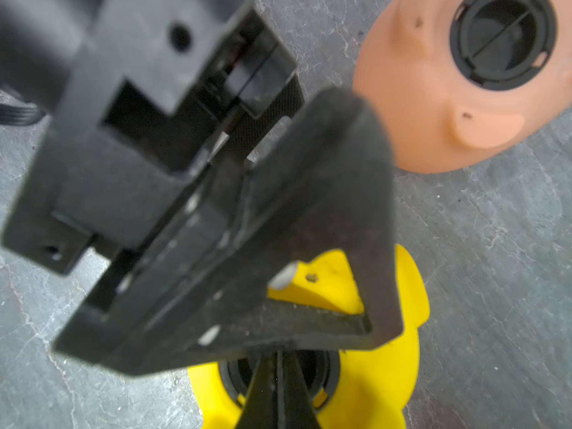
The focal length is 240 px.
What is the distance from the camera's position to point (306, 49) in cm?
19.6

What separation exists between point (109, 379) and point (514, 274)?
0.325 m

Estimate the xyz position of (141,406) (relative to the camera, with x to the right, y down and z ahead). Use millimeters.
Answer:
(-104, 128, 167)

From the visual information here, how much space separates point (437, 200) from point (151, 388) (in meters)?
0.257

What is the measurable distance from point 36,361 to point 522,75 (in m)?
0.321

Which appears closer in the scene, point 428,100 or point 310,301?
point 310,301

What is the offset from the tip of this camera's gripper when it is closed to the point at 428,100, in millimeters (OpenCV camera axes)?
(70, -100, 20)

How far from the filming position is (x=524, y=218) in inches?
8.39

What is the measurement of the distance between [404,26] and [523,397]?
27.5cm

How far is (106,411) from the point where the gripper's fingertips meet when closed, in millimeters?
161

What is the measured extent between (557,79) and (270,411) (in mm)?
165

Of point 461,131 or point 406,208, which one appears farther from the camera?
point 406,208

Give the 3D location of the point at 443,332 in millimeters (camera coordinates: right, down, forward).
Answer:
(125, 88, 199)

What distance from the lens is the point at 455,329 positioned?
0.200 m

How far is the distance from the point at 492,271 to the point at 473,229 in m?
0.036

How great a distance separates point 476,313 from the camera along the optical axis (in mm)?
203

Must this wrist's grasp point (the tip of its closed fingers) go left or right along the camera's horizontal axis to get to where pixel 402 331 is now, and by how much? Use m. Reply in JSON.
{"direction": "right", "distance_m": 0.043}

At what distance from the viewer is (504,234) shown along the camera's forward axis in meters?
0.210

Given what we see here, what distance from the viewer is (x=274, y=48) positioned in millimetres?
70

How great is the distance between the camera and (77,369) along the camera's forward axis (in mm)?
162

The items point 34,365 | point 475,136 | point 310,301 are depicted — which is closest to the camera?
point 310,301

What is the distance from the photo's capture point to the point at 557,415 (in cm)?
20.7

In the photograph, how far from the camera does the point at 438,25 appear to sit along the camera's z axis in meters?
0.106

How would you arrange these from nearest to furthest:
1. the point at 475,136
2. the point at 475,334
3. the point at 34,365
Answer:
1. the point at 475,136
2. the point at 34,365
3. the point at 475,334

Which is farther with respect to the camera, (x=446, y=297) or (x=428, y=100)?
(x=446, y=297)

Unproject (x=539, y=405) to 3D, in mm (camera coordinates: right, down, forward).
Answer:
(206, 145, 206)

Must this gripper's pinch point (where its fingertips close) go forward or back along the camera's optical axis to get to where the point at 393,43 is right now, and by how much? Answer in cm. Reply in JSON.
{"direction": "forward", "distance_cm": 2.0}
